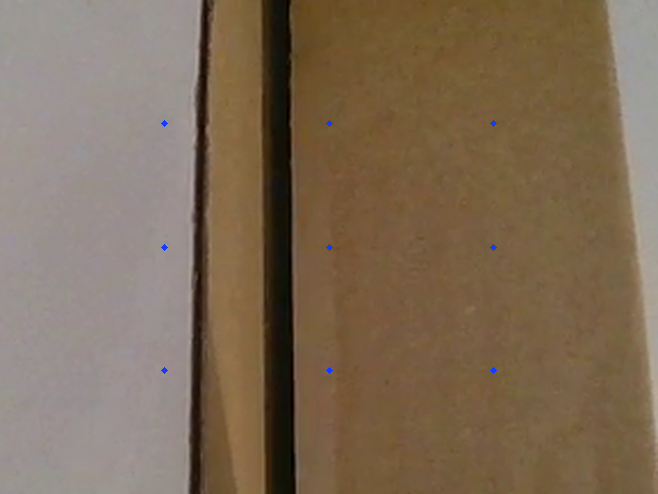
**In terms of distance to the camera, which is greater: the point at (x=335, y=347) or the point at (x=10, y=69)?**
The farther one is the point at (x=10, y=69).

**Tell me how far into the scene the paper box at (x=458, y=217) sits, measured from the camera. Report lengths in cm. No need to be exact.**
14 cm.

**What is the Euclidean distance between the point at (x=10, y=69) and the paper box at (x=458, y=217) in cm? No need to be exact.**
~24 cm

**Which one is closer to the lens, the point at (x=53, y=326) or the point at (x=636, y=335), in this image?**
The point at (x=636, y=335) is closer.

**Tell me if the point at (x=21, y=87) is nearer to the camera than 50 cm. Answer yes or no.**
yes

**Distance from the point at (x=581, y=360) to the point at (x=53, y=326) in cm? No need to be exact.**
The distance is about 21 cm.

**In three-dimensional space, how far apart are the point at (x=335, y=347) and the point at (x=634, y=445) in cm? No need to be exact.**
I get 4 cm.

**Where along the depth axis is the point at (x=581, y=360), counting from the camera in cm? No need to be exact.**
I'd estimate 13 cm.

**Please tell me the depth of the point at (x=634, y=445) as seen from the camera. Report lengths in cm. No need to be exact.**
Looks like 13 cm.

